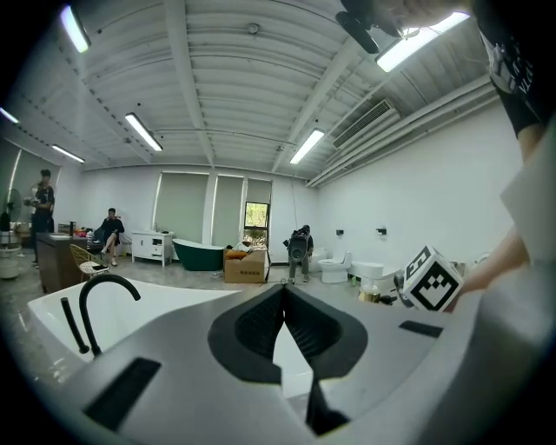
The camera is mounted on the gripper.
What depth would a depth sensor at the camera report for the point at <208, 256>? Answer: approx. 2.60 m
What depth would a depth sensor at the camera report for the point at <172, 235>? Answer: approx. 2.80 m
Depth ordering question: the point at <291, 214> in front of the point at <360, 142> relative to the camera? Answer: no
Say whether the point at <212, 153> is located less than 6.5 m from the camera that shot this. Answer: yes
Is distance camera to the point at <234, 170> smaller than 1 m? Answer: no
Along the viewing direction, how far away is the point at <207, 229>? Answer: approx. 3.19 m
